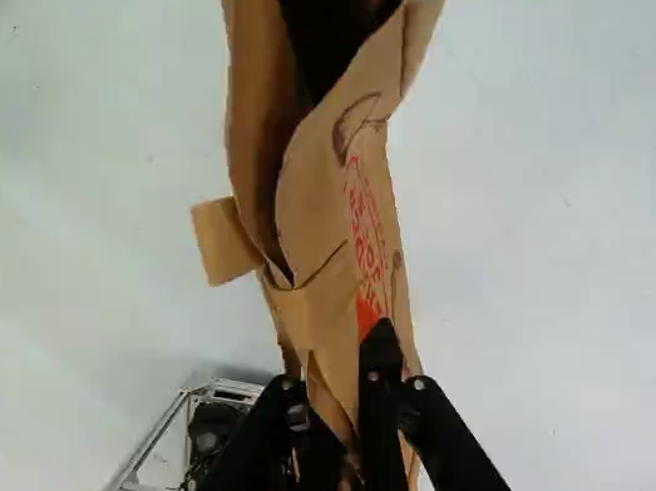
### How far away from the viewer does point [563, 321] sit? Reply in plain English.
Maybe 0.65 metres.

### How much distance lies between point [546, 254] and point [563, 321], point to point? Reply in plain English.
About 0.18 metres, straight-line.

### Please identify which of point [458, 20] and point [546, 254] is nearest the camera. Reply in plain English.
Point [458, 20], I think.

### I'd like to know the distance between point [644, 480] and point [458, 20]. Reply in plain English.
Just about 1.30 metres.

